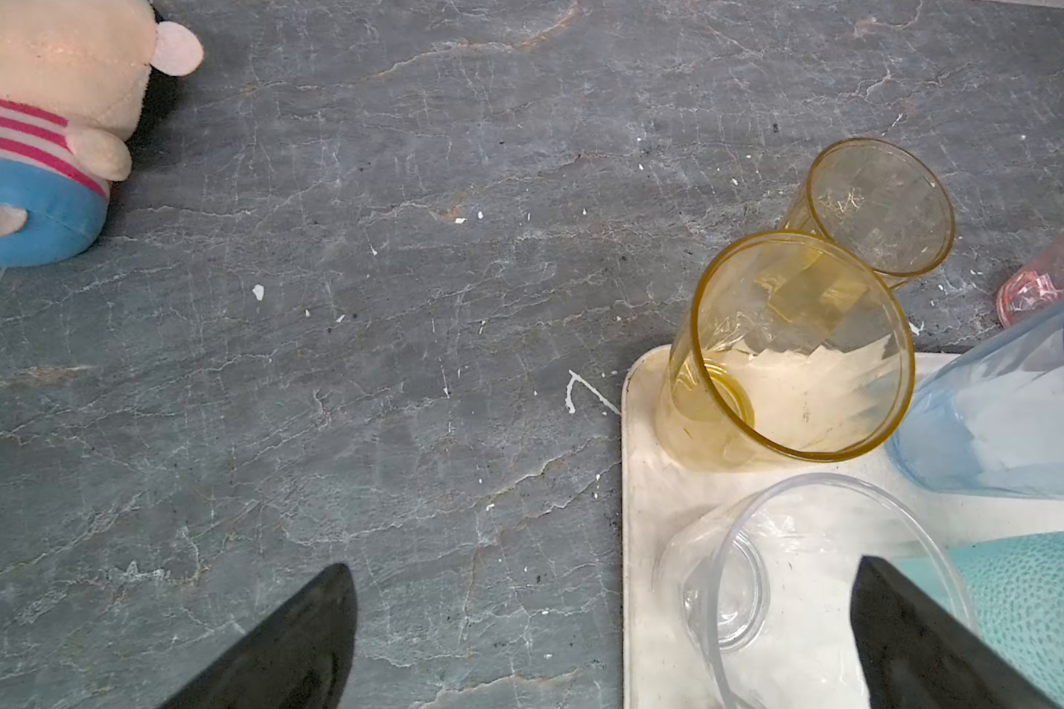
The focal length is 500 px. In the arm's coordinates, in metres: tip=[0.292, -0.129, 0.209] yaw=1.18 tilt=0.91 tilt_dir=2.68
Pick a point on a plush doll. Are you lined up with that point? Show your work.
Plush doll: pixel (33, 46)
Where the gripper would land if lowered straight down: (567, 578)
Gap right in the picture ≈ -0.297 m
Gap up in the picture ≈ 0.244 m
Picture right, in the arm's axes = (cos(yaw), sin(yaw)) = (cos(1.18), sin(1.18)) = (0.381, 0.925)
Picture up, in the arm's axes = (-sin(yaw), cos(yaw)) = (-0.925, 0.381)
Move = gap right × picture right + gap up × picture up = -0.297 × (0.381, 0.925) + 0.244 × (-0.925, 0.381) = (-0.339, -0.182) m
Goal = tip + move = (0.292, -0.129) + (-0.339, -0.182) = (-0.047, -0.311) m
Length of the move = √((-0.339)² + (-0.182)²) = 0.385 m
Lined up (within 0.02 m)? 0.385 ≥ 0.02, so no
